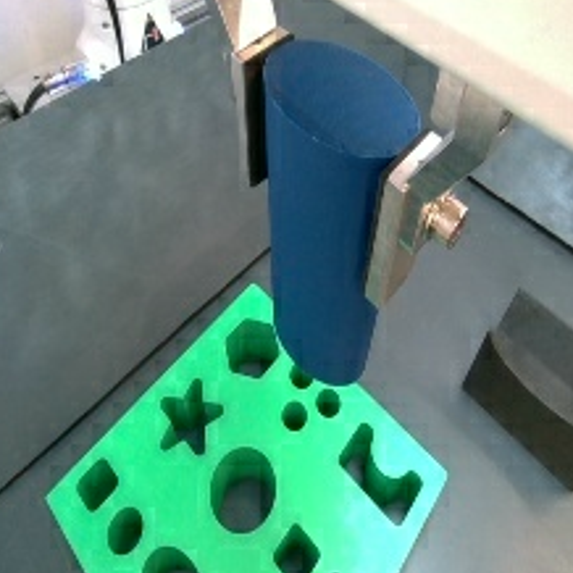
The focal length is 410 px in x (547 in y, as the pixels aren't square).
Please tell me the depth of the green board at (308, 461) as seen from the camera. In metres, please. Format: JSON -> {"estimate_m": 0.335}
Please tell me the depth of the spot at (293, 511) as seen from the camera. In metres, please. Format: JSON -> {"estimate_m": 0.315}
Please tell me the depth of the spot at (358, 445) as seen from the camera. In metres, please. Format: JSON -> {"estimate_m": 0.368}
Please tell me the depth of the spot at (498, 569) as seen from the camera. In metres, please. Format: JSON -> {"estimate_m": 0.336}
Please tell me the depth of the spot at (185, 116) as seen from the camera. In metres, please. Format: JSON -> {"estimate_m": 0.449}
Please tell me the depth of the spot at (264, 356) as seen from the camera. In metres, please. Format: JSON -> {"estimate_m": 0.434}
